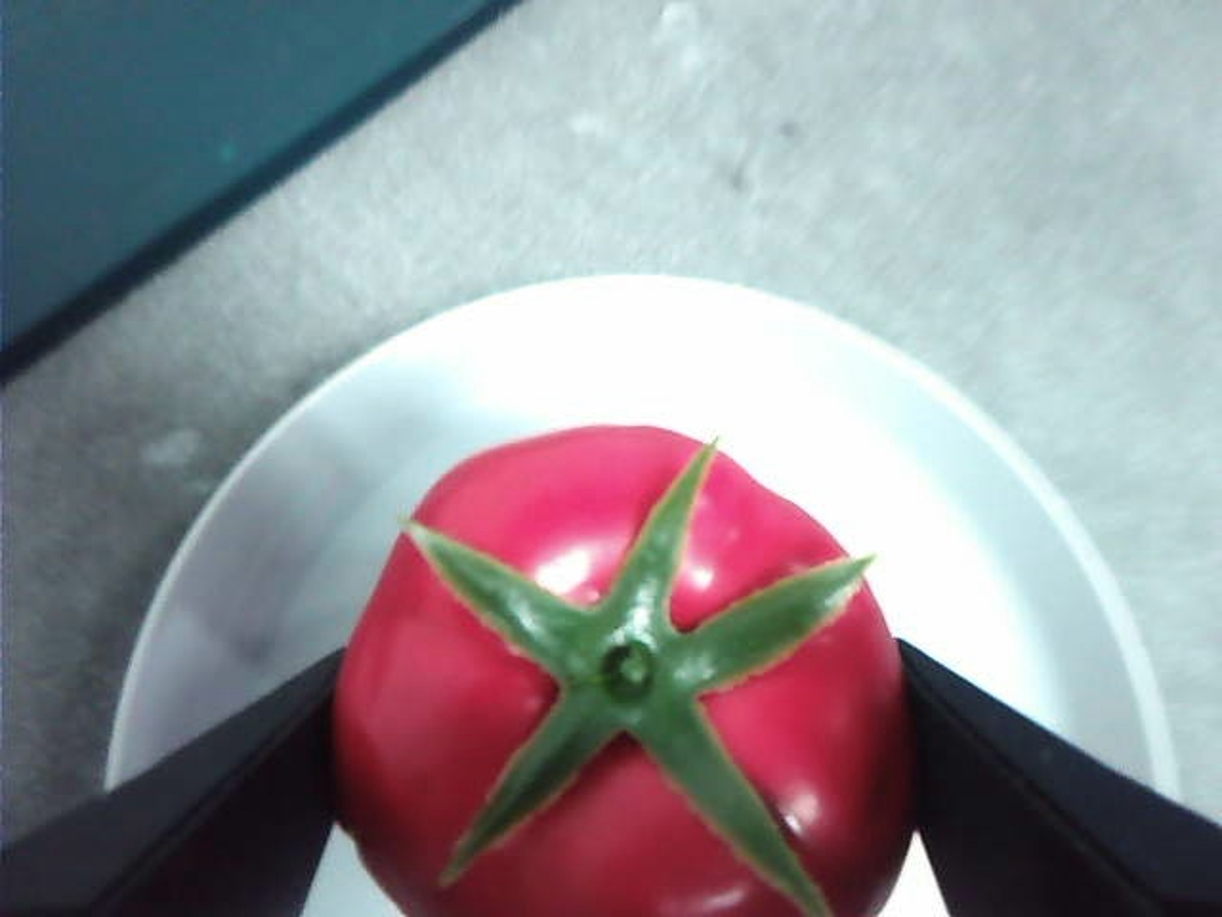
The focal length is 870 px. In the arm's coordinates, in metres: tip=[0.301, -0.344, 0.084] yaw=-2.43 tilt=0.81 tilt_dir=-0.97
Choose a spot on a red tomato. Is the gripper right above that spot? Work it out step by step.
Red tomato: at (440, 702)
Going straight down, the gripper lands at: (632, 668)
Offset right in the image ≈ -0.024 m
Offset up in the image ≈ -0.011 m
Image right, in the arm's axes = (cos(yaw), sin(yaw)) = (cos(-2.43), sin(-2.43)) = (-0.757, -0.653)
Image up, in the arm's axes = (-sin(yaw), cos(yaw)) = (0.653, -0.757)
Move = offset right × image right + offset up × image up = -0.024 × (-0.757, -0.653) + (-0.011) × (0.653, -0.757) = (0.011, 0.024) m
Target = tip + move = (0.301, -0.344) + (0.011, 0.024) = (0.312, -0.320) m
Length of the move = √(0.011² + 0.024²) = 0.026 m
Lined up (within 0.02 m)? 0.026 ≥ 0.02, so no
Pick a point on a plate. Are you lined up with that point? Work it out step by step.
Plate: at (990, 577)
Going straight down, the gripper lands at: (632, 668)
Offset right in the image ≈ 0.084 m
Offset up in the image ≈ 0.031 m
Image right, in the arm's axes = (cos(yaw), sin(yaw)) = (cos(-2.43), sin(-2.43)) = (-0.757, -0.653)
Image up, in the arm's axes = (-sin(yaw), cos(yaw)) = (0.653, -0.757)
Move = offset right × image right + offset up × image up = 0.084 × (-0.757, -0.653) + 0.031 × (0.653, -0.757) = (-0.043, -0.078) m
Target = tip + move = (0.301, -0.344) + (-0.043, -0.078) = (0.258, -0.422) m
Length of the move = √((-0.043)² + (-0.078)²) = 0.089 m
Lined up (within 0.02 m)? 0.089 ≥ 0.02, so no
